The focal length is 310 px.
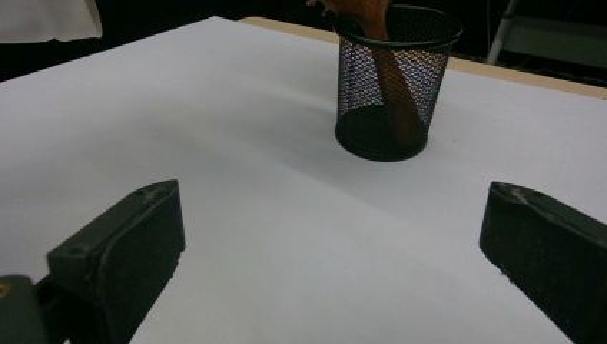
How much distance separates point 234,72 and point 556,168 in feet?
1.152

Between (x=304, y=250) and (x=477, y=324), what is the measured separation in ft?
0.330

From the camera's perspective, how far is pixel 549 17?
1.328 metres

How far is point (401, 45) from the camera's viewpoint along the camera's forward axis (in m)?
0.198

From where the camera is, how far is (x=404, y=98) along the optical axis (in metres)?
0.224

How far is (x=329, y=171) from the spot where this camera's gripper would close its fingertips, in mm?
140

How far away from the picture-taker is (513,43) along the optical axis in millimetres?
1354

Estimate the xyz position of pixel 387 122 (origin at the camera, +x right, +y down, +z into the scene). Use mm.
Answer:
(65, -37, 238)

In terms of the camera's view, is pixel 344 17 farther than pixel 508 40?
No

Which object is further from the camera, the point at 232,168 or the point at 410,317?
the point at 232,168

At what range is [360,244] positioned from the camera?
0.198 meters

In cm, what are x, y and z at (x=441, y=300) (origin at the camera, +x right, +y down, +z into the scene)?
(7.6, 7.0, 16.9)

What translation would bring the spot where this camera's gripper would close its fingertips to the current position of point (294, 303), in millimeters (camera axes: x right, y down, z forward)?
(-14, 66, 58)

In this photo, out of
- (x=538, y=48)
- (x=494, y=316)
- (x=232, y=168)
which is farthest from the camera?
(x=538, y=48)

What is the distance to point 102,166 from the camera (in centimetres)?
26.6

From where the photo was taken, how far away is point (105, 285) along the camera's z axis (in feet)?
0.178

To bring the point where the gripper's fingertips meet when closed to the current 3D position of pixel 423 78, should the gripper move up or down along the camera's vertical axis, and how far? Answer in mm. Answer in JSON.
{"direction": "up", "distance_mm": 72}

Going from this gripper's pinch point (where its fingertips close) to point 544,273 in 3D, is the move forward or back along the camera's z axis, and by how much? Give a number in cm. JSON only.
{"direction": "back", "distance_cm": 4.3}

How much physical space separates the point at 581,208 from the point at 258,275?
0.730 ft

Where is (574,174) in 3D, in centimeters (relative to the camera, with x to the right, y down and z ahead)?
(20.9, 0.2, 23.7)

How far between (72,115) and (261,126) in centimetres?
21.0

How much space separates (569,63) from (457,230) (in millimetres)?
1826

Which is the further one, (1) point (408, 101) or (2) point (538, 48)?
(2) point (538, 48)

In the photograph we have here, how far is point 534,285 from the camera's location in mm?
72

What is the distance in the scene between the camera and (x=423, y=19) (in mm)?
240

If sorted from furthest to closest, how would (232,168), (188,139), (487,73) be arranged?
(487,73), (188,139), (232,168)

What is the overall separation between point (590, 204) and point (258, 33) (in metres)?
0.470
